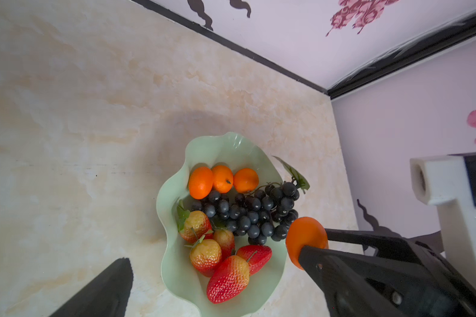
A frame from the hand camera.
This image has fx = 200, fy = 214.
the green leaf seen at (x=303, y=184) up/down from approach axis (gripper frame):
Down: 8.4 cm.
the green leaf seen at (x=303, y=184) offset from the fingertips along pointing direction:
18.9 cm.
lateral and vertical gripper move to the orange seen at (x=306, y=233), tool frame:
Right: 7.6 cm, then down: 5.4 cm.
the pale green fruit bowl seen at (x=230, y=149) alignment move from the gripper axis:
Right: 1.3 cm, then down: 4.6 cm.
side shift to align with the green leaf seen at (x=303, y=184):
Right: 12.0 cm.
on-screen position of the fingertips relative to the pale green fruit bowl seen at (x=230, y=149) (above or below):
Below.
